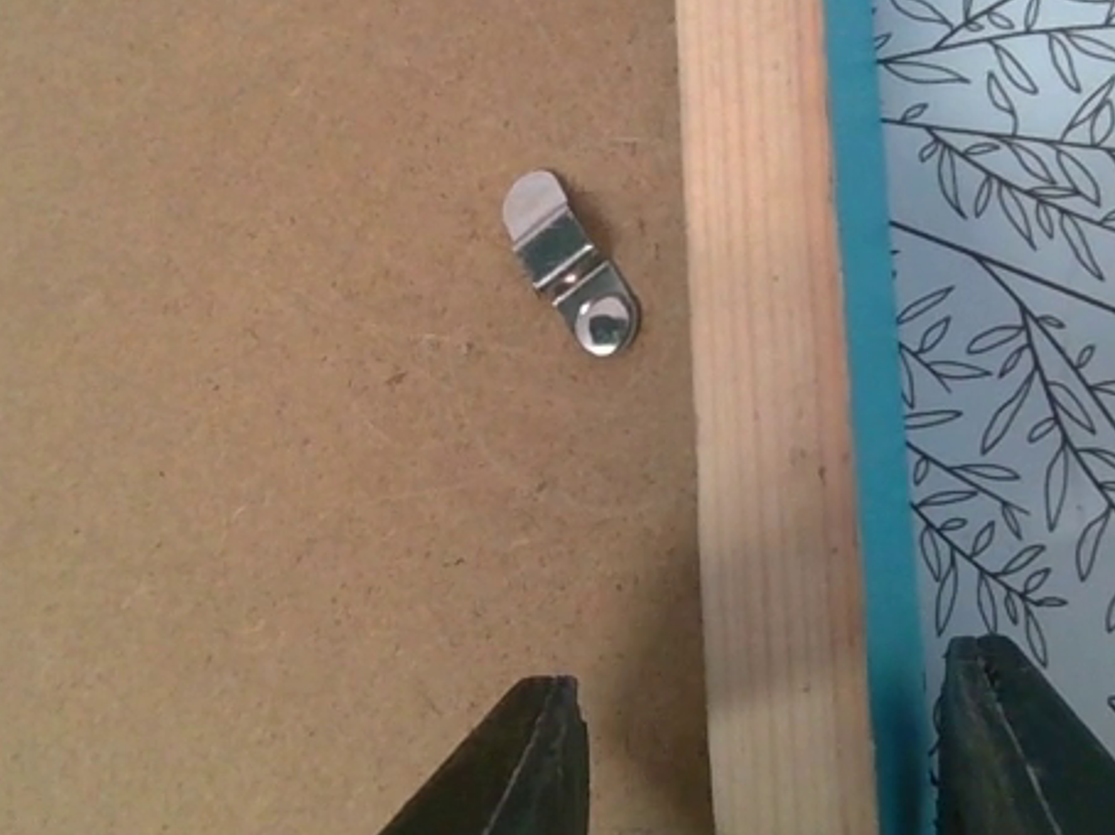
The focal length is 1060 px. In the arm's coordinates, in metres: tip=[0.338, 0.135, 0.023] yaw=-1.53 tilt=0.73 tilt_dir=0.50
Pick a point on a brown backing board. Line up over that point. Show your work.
Brown backing board: pixel (158, 467)
Where the gripper would land: (716, 735)
Error right in the image ~ -0.082 m
Error up in the image ~ 0.028 m
Image right, in the arm's axes = (cos(yaw), sin(yaw)) = (cos(-1.53), sin(-1.53)) = (0.041, -0.999)
Image up, in the arm's axes = (-sin(yaw), cos(yaw)) = (0.999, 0.041)
Move = error right * image right + error up * image up = -0.082 * (0.041, -0.999) + 0.028 * (0.999, 0.041) = (0.025, 0.083) m
Goal = tip + move = (0.338, 0.135) + (0.025, 0.083) = (0.363, 0.218) m
Length of the move = sqrt(0.025**2 + 0.083**2) = 0.087 m
Lined up to begin with (within 0.02 m)? 0.087 >= 0.02, so no
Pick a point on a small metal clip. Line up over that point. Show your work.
Small metal clip: pixel (578, 278)
Where the gripper would land: (716, 735)
Error right in the image ~ -0.018 m
Error up in the image ~ 0.047 m
Image right, in the arm's axes = (cos(yaw), sin(yaw)) = (cos(-1.53), sin(-1.53)) = (0.041, -0.999)
Image up, in the arm's axes = (-sin(yaw), cos(yaw)) = (0.999, 0.041)
Move = error right * image right + error up * image up = -0.018 * (0.041, -0.999) + 0.047 * (0.999, 0.041) = (0.046, 0.020) m
Goal = tip + move = (0.338, 0.135) + (0.046, 0.020) = (0.384, 0.155) m
Length of the move = sqrt(0.046**2 + 0.020**2) = 0.050 m
Lined up to begin with (within 0.02 m)? 0.050 >= 0.02, so no
